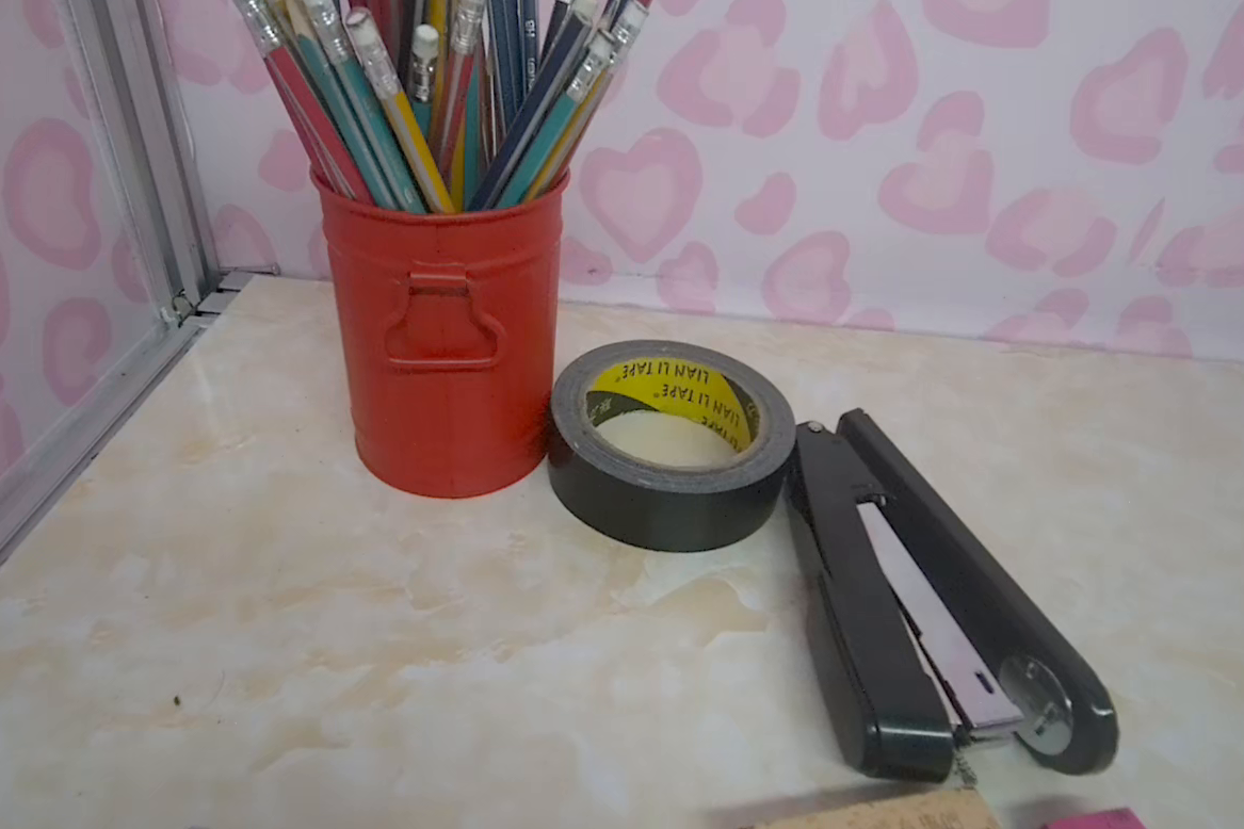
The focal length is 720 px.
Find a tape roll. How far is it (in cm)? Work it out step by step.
Location: (667, 508)
Opposite edges: (551, 420), (784, 472)
Span in the image = sqrt((784 - 551)**2 + (472 - 420)**2) = 239 px
Physical span ~ 9.5 cm
Distance from the camera = focal length * physical span / span in the image = 720 * 9.5 / 239 = 28.6 cm
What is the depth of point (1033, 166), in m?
0.419
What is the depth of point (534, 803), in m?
0.211
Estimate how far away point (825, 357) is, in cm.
41.3
